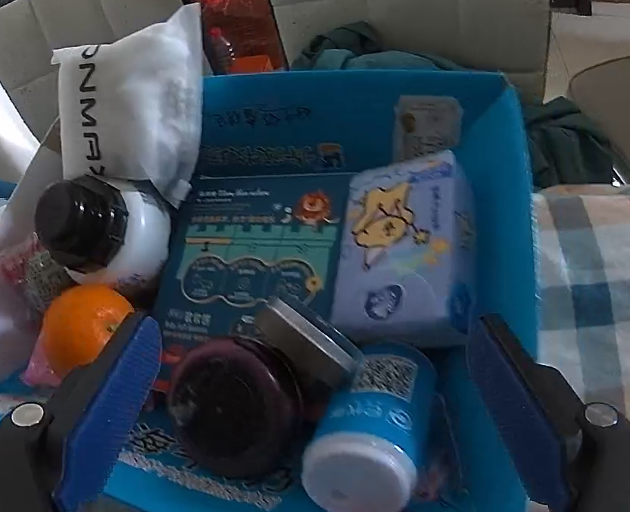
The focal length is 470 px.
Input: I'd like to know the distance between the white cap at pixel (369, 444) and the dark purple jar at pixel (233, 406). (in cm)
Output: About 7.7 cm, straight-line.
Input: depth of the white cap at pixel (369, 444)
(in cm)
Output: That's 16.8 cm.
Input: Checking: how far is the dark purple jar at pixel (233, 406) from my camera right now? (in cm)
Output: Maybe 21.6 cm.
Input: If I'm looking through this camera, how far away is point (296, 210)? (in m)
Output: Roughly 0.289 m.
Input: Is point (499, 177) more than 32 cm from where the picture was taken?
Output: Nope.
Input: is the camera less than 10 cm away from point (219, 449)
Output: Nope.
